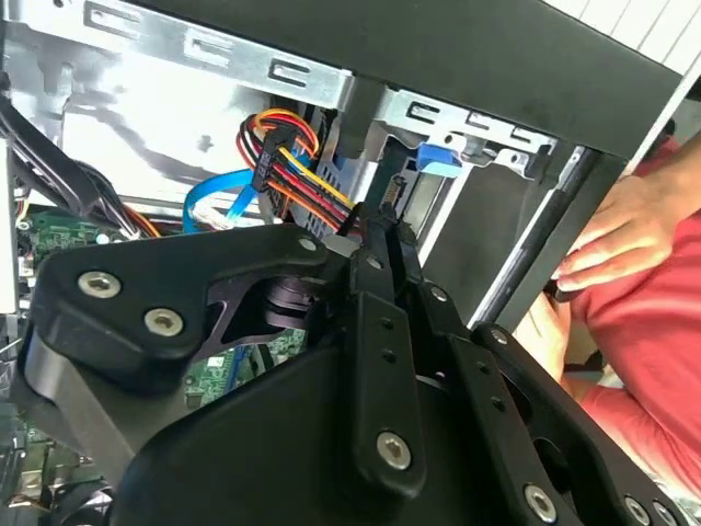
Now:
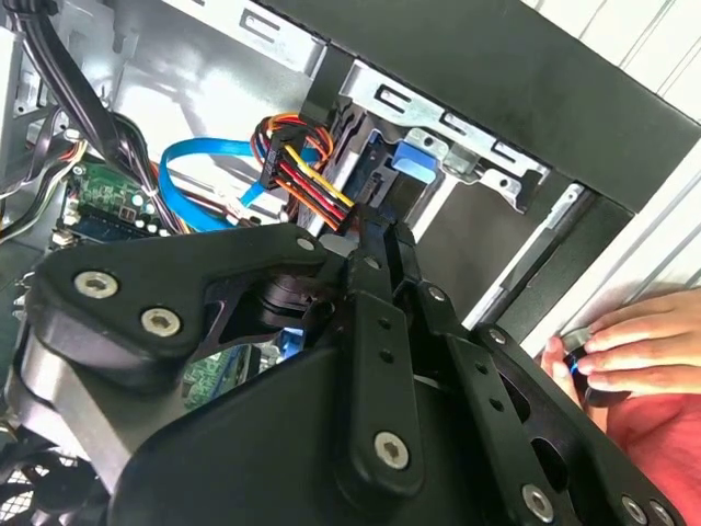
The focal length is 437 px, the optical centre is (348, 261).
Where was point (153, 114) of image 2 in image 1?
[90, 142]
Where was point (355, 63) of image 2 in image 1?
[386, 88]
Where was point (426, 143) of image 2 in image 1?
[446, 140]
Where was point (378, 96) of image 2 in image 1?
[409, 114]
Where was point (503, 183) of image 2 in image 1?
[513, 158]
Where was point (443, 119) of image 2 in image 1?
[468, 121]
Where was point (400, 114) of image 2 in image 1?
[429, 125]
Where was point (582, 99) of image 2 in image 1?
[587, 75]
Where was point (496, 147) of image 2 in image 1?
[514, 132]
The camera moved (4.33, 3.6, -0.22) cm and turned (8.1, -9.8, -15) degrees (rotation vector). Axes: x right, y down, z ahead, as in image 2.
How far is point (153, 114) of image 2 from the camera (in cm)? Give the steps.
Same point in image 1: (90, 142)
Lens distortion: small
With the camera's turn undone = (90, 142) rotated by (-8.1, 9.8, 15) degrees = (215, 166)
Shift in x = 215 − 153 = 62 px
Pixels from centre = 215 − 348 = -133 px
Depth = (focal length × move right − pixels from centre × move ahead) / shift = (437 × 4.33 − (-133) × (-0.22)) / 62 = (1892.21 − 29.26) / 62 = 1862.95 / 62 = 30.0 cm
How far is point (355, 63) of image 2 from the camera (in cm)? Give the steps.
Same point in image 1: (386, 88)
Lens distortion: small
With the camera's turn undone = (386, 88) rotated by (-8.1, 9.8, 15) degrees = (495, 176)
Shift in x = 495 − 355 = 140 px
Pixels from centre = 495 − 348 = 147 px
Depth = (focal length × move right − pixels from centre × move ahead) / shift = (437 × 4.33 − 147 × (-0.22)) / 140 = (1892.21 − (-32.34)) / 140 = 1924.55 / 140 = 13.7 cm
